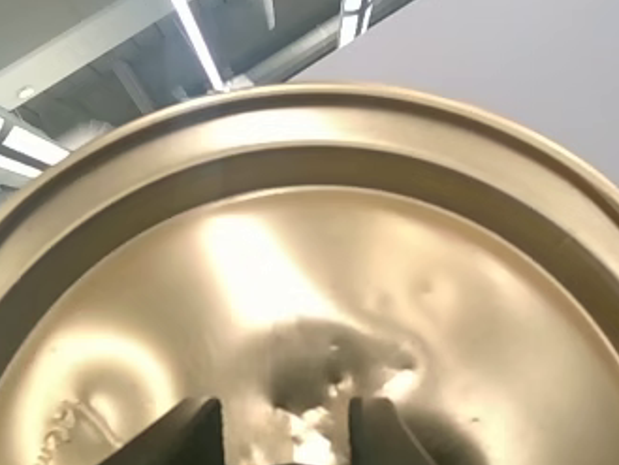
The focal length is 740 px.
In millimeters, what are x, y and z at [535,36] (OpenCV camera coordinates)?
(125, -108, 399)

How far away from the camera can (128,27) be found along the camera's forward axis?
8.745 ft

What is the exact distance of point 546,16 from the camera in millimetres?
403

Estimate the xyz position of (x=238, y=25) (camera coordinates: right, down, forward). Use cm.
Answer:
(-30.3, -88.8, 319.0)

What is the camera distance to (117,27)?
2629 millimetres

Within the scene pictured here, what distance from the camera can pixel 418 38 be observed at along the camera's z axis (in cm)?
40.5

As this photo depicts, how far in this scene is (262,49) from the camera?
3448 mm

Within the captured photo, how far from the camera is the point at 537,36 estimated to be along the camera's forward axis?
1.307 ft

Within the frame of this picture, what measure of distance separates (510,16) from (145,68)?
9.187ft

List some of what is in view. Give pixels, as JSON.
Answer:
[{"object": "gold lid", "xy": [542, 324]}]

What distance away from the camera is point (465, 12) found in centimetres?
41.1

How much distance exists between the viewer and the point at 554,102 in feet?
1.24
